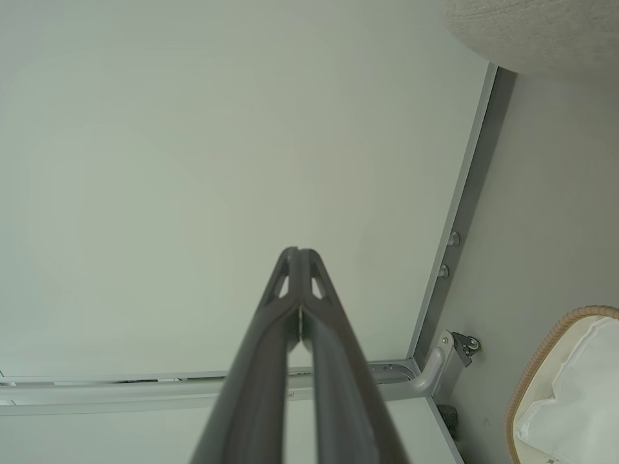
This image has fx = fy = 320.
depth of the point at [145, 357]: 0.83 meters
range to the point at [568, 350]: 0.40 meters
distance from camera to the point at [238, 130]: 0.60 meters
